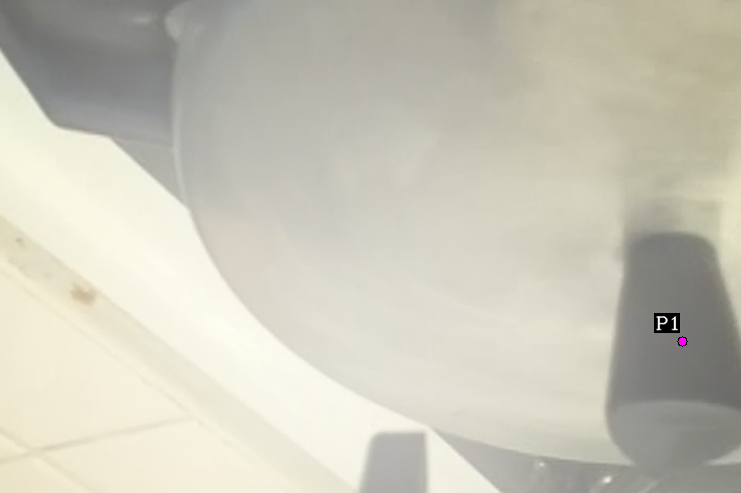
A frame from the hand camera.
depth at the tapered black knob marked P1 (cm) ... 17.6
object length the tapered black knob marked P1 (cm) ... 3.7
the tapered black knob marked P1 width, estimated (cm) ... 1.9
